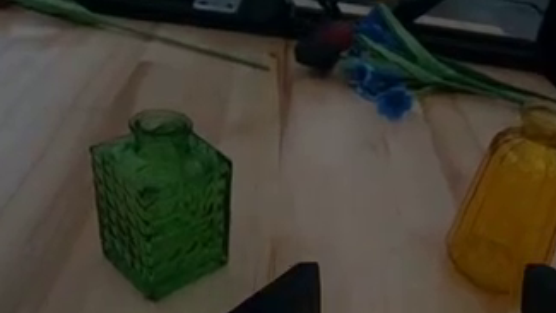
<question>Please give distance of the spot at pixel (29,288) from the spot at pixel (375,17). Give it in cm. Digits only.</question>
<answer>44.8</answer>
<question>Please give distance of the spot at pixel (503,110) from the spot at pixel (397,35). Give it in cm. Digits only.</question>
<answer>14.0</answer>
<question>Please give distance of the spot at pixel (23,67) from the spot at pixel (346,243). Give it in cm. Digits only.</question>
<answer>34.5</answer>
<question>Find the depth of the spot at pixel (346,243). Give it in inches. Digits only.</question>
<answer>14.0</answer>
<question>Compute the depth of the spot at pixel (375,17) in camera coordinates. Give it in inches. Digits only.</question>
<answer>24.3</answer>
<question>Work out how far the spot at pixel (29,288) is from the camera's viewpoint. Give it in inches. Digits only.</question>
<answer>12.1</answer>
